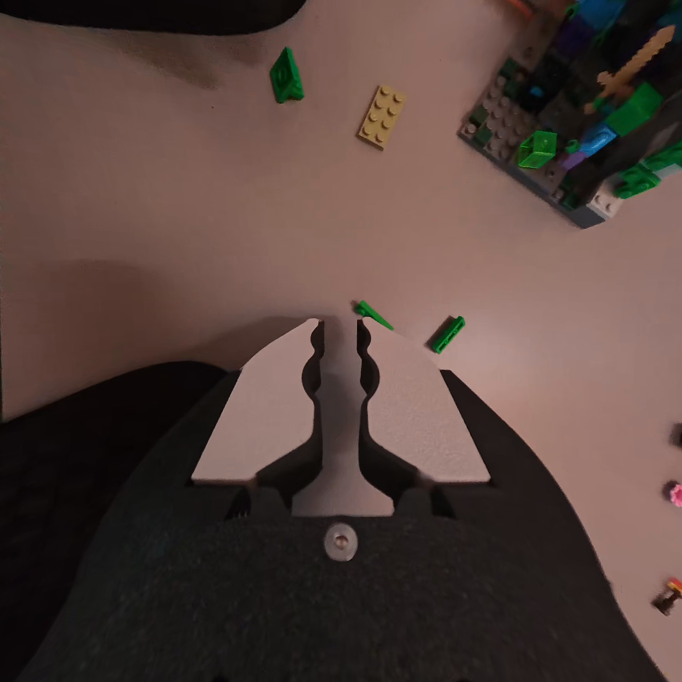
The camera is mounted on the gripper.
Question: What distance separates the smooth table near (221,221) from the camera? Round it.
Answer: Roughly 6 inches from the viewpoint.

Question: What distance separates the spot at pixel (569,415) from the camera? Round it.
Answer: Roughly 7 inches from the viewpoint.

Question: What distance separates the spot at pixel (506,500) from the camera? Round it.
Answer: Roughly 2 inches from the viewpoint.

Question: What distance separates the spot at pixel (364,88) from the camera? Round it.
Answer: Roughly 6 inches from the viewpoint.

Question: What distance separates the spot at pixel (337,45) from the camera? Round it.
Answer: Roughly 6 inches from the viewpoint.

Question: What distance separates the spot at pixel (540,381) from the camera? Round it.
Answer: Roughly 7 inches from the viewpoint.

